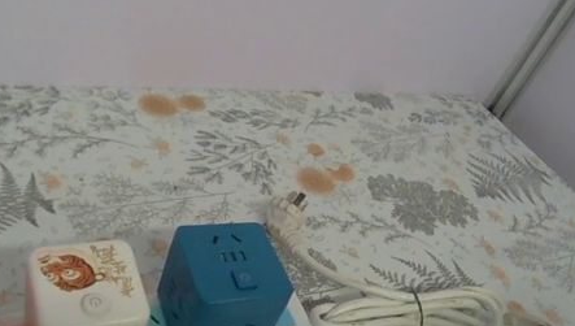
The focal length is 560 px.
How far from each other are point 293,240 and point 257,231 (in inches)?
4.92

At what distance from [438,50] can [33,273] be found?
625 millimetres

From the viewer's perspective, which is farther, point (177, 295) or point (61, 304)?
point (177, 295)

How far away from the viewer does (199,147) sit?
552mm

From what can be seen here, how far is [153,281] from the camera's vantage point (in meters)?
0.407

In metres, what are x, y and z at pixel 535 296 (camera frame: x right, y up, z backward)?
(0.234, -0.128, -0.541)

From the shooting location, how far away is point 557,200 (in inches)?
27.68

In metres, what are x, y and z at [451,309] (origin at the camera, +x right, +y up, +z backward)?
(0.129, -0.117, -0.447)

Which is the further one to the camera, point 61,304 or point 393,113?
point 393,113

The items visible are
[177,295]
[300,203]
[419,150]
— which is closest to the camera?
[177,295]

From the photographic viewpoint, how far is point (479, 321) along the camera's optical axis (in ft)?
1.463

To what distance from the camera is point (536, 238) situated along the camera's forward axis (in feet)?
2.041

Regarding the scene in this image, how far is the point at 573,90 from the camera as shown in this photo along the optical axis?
2.625 feet

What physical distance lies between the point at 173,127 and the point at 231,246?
25.6cm

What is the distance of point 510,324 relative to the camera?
0.452m

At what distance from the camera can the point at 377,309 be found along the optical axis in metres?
0.415

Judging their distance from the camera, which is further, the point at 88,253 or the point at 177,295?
the point at 177,295

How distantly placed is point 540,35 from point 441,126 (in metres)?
0.207

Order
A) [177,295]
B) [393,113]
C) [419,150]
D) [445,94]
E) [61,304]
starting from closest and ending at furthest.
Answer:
[61,304], [177,295], [419,150], [393,113], [445,94]

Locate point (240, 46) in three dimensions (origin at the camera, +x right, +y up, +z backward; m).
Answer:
(-0.053, 0.127, -0.624)

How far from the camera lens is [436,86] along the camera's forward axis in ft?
2.694

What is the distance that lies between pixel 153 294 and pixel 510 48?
667 mm

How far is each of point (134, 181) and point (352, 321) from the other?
8.68 inches
